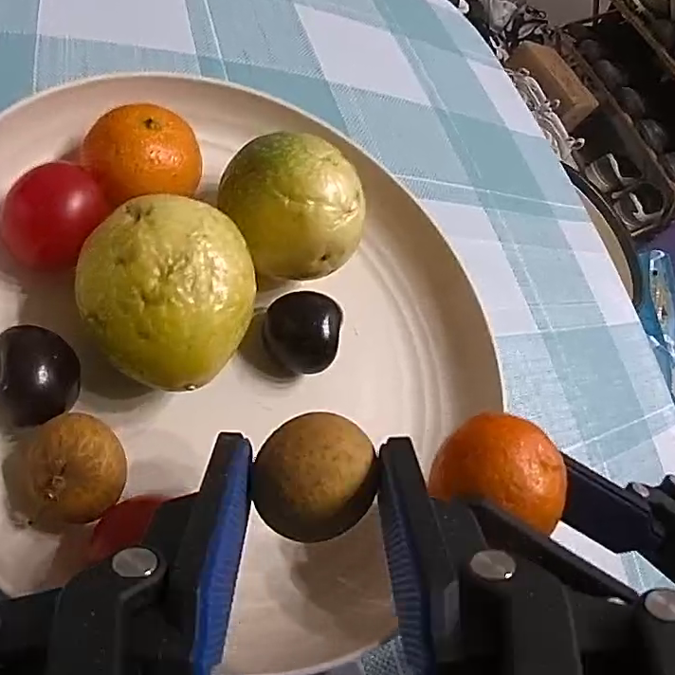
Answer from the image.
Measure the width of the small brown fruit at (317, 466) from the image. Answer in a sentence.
Side to side, the width of the small brown fruit at (317, 466) is about 2.8 cm.
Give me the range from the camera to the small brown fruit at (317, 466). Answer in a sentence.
The distance between the lens and the small brown fruit at (317, 466) is 11.4 cm.
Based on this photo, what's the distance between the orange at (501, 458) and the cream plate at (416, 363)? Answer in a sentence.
As the crow flies, the orange at (501, 458) to the cream plate at (416, 363) is 7.9 cm.
